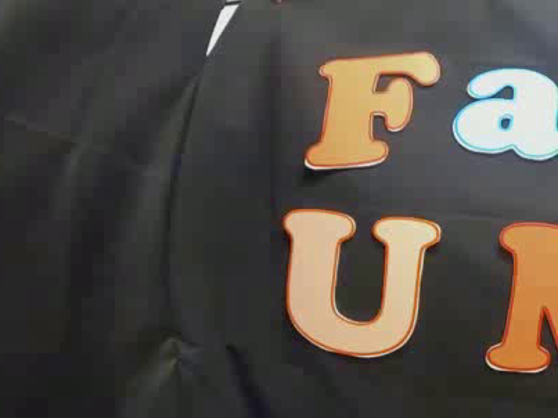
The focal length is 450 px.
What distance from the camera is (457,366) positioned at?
674 millimetres

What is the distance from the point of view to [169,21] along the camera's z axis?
39.80 inches

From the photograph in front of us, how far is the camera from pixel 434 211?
76.2 cm

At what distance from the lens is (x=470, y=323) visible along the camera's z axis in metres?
0.678

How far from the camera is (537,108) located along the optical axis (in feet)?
2.429

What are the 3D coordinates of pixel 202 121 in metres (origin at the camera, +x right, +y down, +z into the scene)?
(-0.194, -0.226, 1.028)

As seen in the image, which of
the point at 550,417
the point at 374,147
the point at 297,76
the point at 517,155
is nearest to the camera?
the point at 550,417

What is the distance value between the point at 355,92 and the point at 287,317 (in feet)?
1.821

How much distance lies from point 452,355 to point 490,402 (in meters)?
0.121

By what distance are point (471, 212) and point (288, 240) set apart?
36.3 centimetres

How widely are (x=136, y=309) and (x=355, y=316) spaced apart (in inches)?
16.73

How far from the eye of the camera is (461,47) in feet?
2.912

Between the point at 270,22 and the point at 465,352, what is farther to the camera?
the point at 270,22

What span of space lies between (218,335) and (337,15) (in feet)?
3.026

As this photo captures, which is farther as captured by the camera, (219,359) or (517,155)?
(219,359)

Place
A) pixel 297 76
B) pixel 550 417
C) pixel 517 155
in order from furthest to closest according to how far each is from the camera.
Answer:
1. pixel 297 76
2. pixel 517 155
3. pixel 550 417

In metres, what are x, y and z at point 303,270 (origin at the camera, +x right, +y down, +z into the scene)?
(0.045, 0.132, 0.846)

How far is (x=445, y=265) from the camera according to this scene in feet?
2.370

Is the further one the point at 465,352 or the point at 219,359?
the point at 219,359

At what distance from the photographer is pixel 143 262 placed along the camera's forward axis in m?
0.854

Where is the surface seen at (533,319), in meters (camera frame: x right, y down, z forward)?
(0.414, 0.214, 0.626)

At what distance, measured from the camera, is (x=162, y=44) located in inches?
39.04

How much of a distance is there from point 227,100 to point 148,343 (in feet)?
2.059
